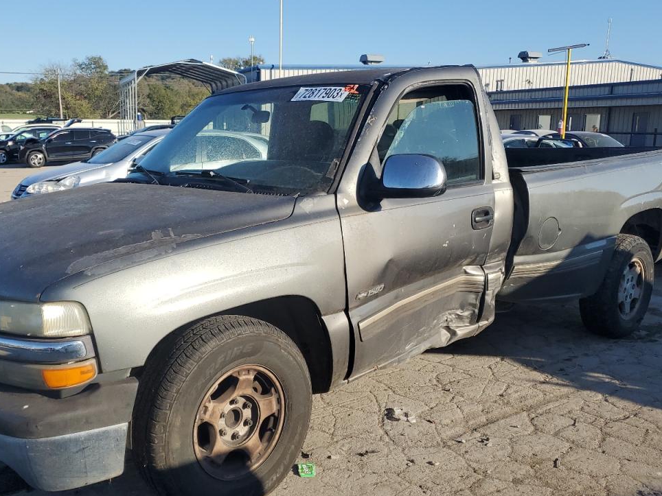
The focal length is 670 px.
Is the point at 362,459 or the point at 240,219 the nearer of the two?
the point at 240,219

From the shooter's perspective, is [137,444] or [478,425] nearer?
[137,444]

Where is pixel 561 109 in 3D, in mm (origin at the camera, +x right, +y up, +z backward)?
(11784, 7092, -35362)

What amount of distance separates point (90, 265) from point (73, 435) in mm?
641

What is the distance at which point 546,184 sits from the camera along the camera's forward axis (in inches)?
182

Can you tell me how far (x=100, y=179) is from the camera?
10.5m

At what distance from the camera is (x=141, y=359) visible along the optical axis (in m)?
2.57

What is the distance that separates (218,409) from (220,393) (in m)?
0.07

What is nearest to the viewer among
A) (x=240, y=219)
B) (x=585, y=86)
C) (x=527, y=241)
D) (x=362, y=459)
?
(x=240, y=219)

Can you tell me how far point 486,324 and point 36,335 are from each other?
114 inches

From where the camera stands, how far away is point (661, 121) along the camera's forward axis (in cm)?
3258

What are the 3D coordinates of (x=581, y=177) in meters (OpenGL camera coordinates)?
(1.79, 0.50, -4.93)

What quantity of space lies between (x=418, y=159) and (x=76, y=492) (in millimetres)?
2340

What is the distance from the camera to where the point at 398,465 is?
352cm

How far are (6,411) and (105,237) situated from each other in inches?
30.8

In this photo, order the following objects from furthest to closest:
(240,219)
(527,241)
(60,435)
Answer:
(527,241) → (240,219) → (60,435)

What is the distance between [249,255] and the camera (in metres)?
2.88

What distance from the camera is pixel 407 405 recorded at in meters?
4.28

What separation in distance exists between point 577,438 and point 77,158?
26.9 meters

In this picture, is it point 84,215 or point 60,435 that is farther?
point 84,215

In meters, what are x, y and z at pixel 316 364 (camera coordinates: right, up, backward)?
(-0.08, -0.59, -3.39)

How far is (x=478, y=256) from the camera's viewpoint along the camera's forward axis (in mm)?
4159

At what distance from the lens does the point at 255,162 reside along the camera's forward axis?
366cm
